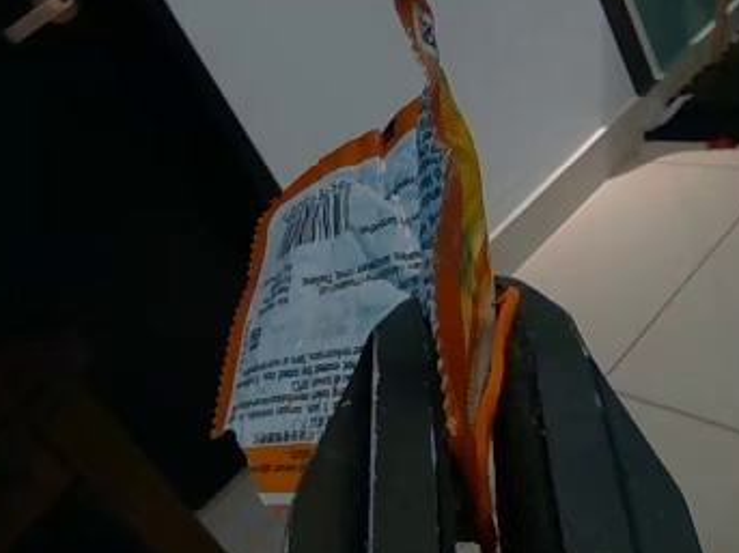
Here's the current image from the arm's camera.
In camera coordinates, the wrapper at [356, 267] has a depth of 138 millimetres.
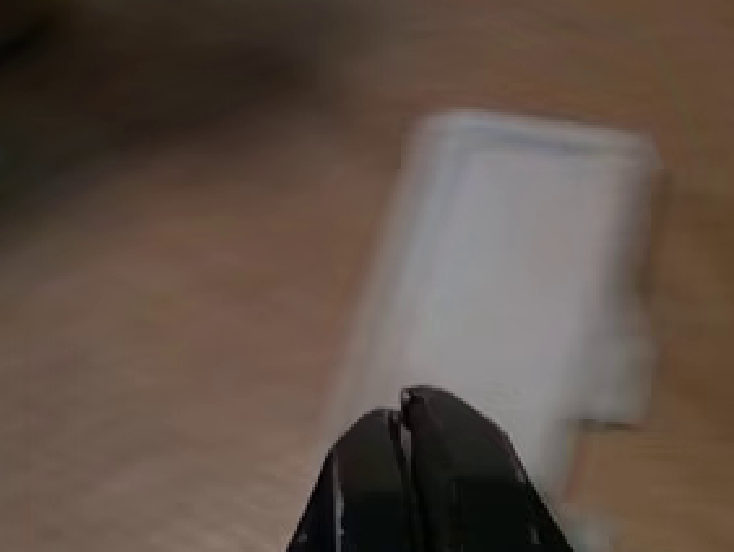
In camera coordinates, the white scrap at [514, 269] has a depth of 121 millimetres.
